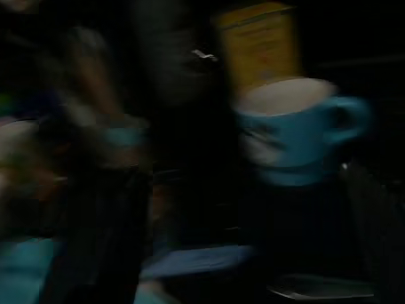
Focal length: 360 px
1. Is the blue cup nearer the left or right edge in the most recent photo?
right
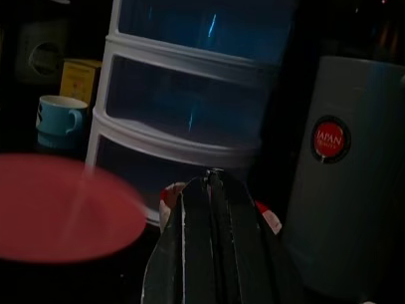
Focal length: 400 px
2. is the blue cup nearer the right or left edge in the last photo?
left
